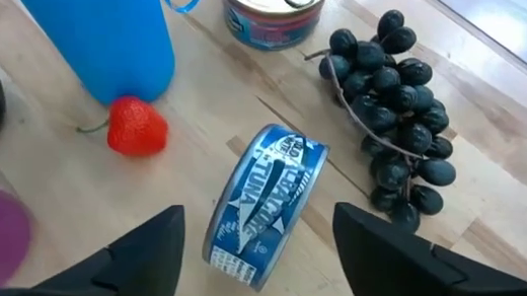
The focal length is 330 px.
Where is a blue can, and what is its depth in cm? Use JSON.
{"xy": [266, 206], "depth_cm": 13.9}
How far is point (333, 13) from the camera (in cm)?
28.2
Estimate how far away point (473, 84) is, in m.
0.26
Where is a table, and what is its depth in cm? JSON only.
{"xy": [521, 250], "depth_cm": 21.1}
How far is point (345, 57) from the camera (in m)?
0.23
